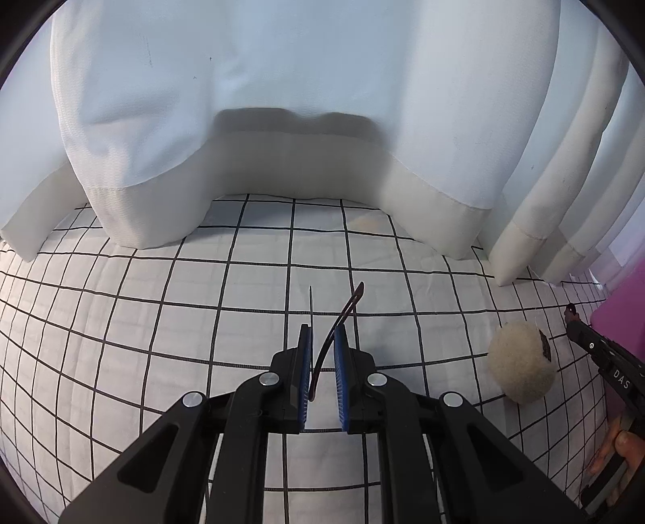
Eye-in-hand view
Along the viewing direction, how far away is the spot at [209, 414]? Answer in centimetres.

6.3 cm

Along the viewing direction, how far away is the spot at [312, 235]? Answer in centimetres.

20.7 cm

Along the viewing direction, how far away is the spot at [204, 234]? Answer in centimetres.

19.4 cm

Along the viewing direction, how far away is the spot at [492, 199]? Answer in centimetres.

15.0 cm

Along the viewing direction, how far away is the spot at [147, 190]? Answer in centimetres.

13.8 cm

